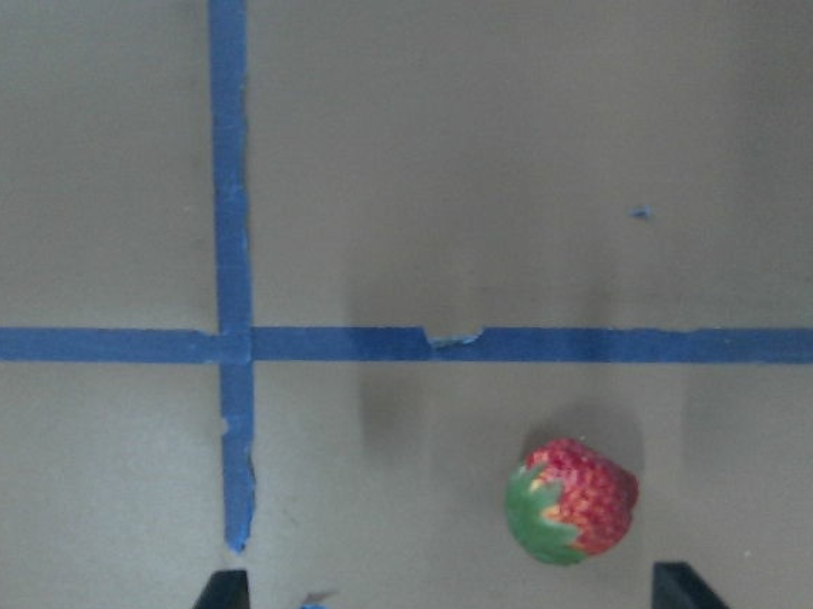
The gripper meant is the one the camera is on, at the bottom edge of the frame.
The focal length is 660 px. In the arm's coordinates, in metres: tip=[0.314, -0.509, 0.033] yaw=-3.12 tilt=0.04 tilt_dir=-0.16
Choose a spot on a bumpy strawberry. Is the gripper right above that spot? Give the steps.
Bumpy strawberry: pixel (570, 498)
Going straight down, the gripper lands at: (444, 527)
Error right in the picture: about 0.030 m
Error up in the picture: about 0.018 m
Picture right, in the arm's axes = (cos(yaw), sin(yaw)) = (cos(-3.12), sin(-3.12)) = (-1.000, -0.022)
Picture up, in the arm's axes = (-sin(yaw), cos(yaw)) = (0.022, -1.000)
Move = error right * picture right + error up * picture up = 0.030 * (-1.000, -0.022) + 0.018 * (0.022, -1.000) = (-0.030, -0.019) m
Goal = tip + move = (0.314, -0.509) + (-0.030, -0.019) = (0.284, -0.528) m
Distance to move = sqrt((-0.030)^2 + (-0.019)^2) = 0.036 m
Lined up (within 0.02 m)? 0.036 >= 0.02, so no
